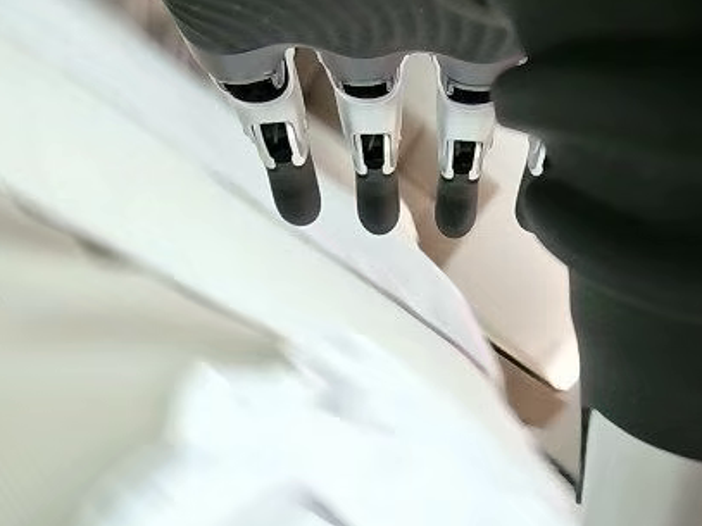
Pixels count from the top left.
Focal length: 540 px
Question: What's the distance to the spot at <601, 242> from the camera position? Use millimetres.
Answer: 60 mm.

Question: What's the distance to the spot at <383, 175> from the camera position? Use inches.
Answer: 6.9 in.

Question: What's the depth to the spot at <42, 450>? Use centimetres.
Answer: 20.0 cm.

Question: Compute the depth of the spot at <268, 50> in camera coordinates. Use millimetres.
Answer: 109 mm.

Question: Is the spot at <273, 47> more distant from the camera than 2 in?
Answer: Yes.

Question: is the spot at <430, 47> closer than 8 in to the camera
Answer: Yes.

